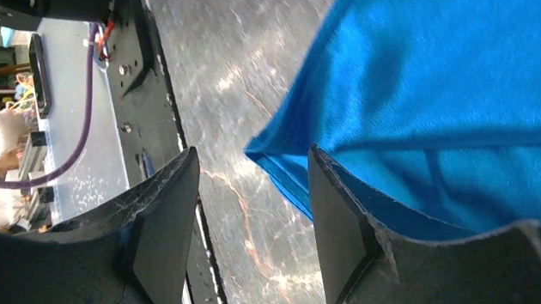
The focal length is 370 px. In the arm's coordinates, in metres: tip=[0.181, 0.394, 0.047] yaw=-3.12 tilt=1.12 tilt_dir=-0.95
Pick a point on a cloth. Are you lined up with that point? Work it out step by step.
Cloth: pixel (457, 90)
Spot straight below the gripper: (314, 147)
Gap right in the image ≈ 0.065 m
Gap up in the image ≈ 0.026 m
Image right, in the arm's axes = (cos(yaw), sin(yaw)) = (cos(-3.12), sin(-3.12)) = (-1.000, -0.022)
Image up, in the arm's axes = (-sin(yaw), cos(yaw)) = (0.022, -1.000)
Move = gap right * image right + gap up * image up = 0.065 * (-1.000, -0.022) + 0.026 * (0.022, -1.000) = (-0.064, -0.027) m
Goal = tip + move = (0.181, 0.394) + (-0.064, -0.027) = (0.117, 0.367) m
Length of the move = sqrt((-0.064)^2 + (-0.027)^2) = 0.069 m
Lined up (within 0.02 m)? 0.069 >= 0.02, so no
